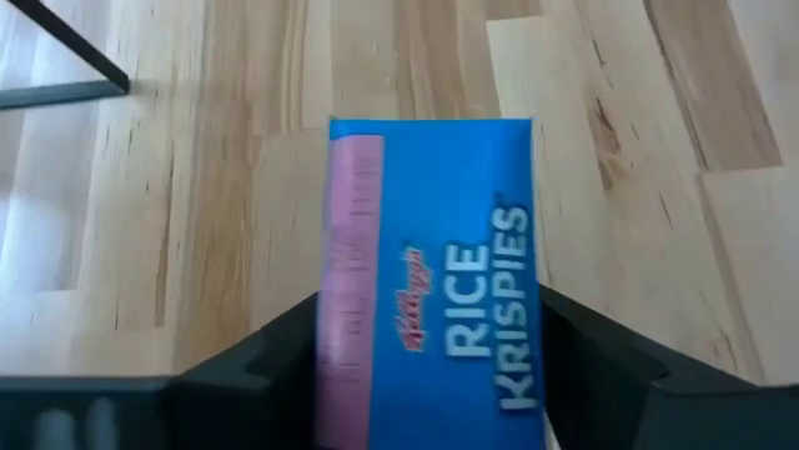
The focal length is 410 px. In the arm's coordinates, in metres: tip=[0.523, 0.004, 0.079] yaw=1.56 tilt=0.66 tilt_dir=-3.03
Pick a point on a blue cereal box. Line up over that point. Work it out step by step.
Blue cereal box: pixel (431, 383)
Spot straight below the gripper: (439, 299)
Gap right in the picture: about -0.002 m
Gap up in the picture: about -0.019 m
Picture right, in the arm's axes = (cos(yaw), sin(yaw)) = (cos(1.56), sin(1.56)) = (0.011, 1.000)
Picture up, in the arm's axes = (-sin(yaw), cos(yaw)) = (-1.000, 0.011)
Move = gap right * picture right + gap up * picture up = -0.002 * (0.011, 1.000) + (-0.019) * (-1.000, 0.011) = (0.019, -0.002) m
Goal = tip + move = (0.523, 0.004) + (0.019, -0.002) = (0.542, 0.002) m
Distance to move = sqrt(0.019^2 + (-0.002)^2) = 0.019 m
Already lined up (within 0.02 m)? 0.019 < 0.02, so yes
